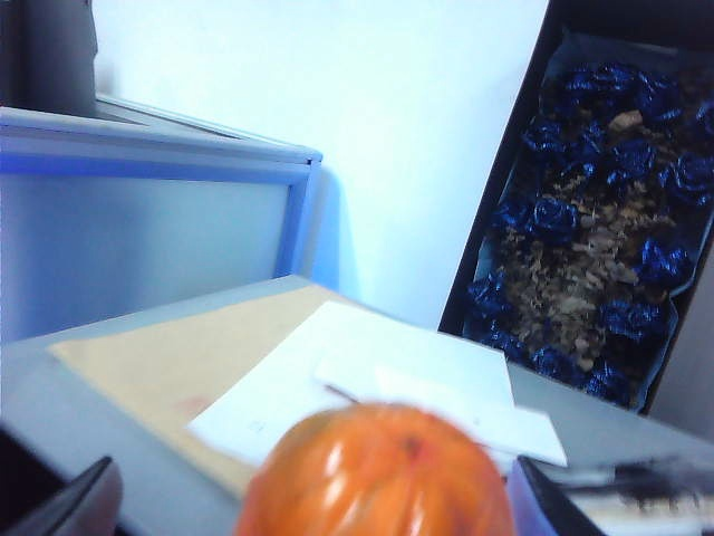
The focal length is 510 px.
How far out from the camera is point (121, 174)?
46.4cm

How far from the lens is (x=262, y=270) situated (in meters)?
0.725

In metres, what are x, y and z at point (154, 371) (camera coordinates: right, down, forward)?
(-0.110, 0.055, 0.269)

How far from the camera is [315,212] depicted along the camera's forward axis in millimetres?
801

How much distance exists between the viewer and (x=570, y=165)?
544 mm

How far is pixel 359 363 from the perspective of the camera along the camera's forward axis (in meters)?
0.332

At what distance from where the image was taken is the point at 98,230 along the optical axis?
47.3 centimetres

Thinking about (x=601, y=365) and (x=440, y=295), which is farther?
(x=440, y=295)

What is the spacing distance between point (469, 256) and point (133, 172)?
34.7 cm

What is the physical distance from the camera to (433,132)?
690 millimetres

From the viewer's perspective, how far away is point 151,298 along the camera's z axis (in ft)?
1.837

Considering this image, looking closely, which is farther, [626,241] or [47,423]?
[626,241]

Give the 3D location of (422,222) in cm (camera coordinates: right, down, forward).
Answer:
(8.3, -6.1, 71.5)

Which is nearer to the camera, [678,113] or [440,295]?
[678,113]

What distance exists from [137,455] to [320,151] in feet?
2.047

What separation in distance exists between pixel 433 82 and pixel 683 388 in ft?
1.586

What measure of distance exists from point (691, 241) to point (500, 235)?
0.179 meters
